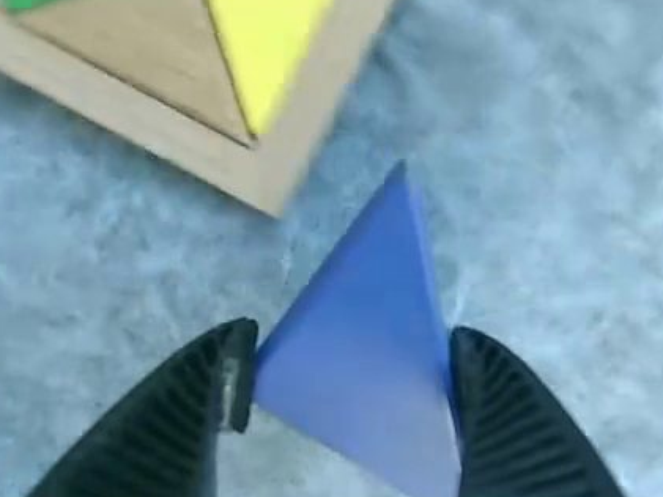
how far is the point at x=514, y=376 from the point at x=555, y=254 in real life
Roughly 0.060 meters
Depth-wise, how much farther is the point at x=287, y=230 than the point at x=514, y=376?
Roughly 0.048 meters
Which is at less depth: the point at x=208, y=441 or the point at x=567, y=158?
The point at x=208, y=441
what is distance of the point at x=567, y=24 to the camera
Roughly 0.148 meters
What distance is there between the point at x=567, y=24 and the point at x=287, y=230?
Roughly 0.076 meters
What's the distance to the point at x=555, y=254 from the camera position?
Roughly 0.164 meters
